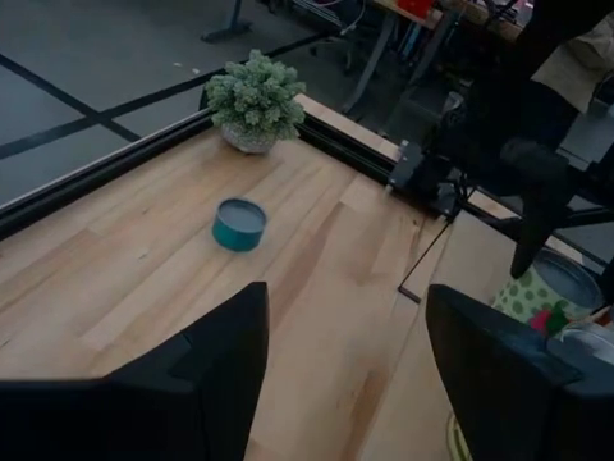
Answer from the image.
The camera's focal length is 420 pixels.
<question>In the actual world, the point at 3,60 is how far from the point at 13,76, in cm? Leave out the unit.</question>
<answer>16.9</answer>
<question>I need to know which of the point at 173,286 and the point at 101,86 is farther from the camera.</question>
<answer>point at 101,86</answer>
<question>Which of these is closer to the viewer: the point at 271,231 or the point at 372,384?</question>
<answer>point at 372,384</answer>
